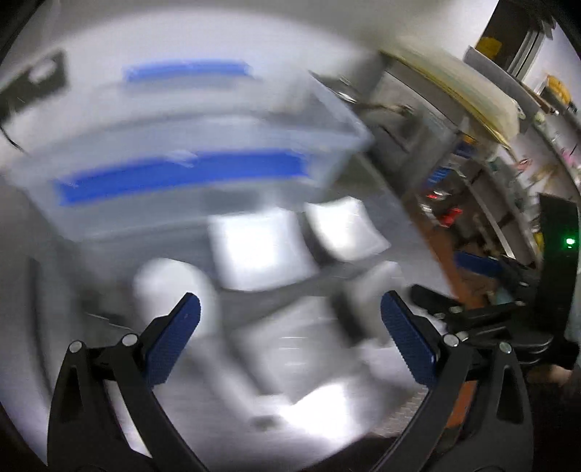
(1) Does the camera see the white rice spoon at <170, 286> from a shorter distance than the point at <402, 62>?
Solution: yes
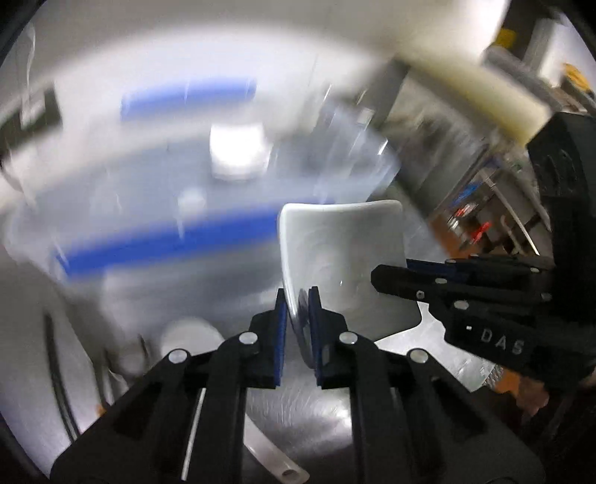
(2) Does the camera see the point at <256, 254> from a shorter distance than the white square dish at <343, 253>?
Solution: no
